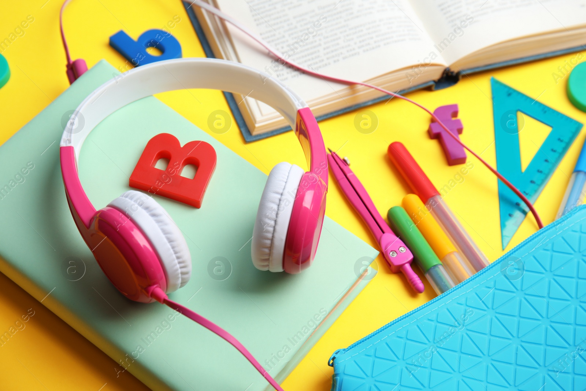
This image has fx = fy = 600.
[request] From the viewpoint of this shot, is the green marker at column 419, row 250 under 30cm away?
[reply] no
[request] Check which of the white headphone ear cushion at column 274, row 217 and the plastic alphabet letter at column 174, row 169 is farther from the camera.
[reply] The plastic alphabet letter, it's more distant.
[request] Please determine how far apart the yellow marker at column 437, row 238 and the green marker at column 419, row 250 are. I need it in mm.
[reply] Just about 15mm.
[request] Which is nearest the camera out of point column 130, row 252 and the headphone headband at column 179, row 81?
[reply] Looks like point column 130, row 252.
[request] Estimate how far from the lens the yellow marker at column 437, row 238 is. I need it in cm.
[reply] Estimated at 38.4cm.
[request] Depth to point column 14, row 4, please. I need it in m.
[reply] Close to 0.443m.
